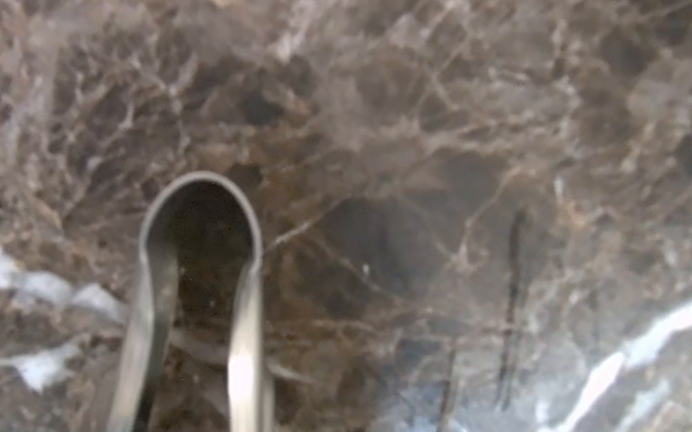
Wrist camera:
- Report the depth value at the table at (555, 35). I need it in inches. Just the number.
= 3.8
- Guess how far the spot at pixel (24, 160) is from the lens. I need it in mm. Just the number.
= 80
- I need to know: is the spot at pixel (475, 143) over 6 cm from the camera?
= Yes
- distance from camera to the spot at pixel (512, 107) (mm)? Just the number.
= 95
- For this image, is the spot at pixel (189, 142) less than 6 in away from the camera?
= Yes
